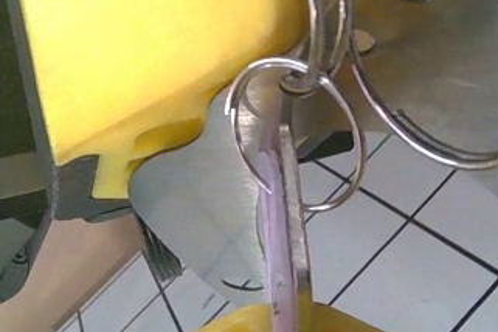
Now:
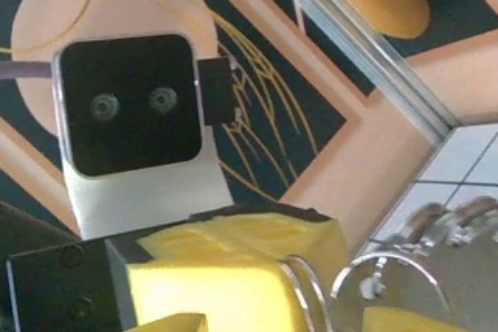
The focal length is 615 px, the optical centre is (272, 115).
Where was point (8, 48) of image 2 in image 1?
out of view
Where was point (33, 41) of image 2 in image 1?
out of view
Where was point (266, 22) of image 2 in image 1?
out of view
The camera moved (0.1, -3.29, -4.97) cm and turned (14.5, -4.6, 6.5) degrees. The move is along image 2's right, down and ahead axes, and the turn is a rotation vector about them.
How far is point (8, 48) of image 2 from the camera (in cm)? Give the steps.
In image 1: out of view, so can't triangulate
Depth ≈ 73.3 cm
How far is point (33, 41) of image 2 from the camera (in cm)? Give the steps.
In image 1: out of view, so can't triangulate
Depth ≈ 74.2 cm
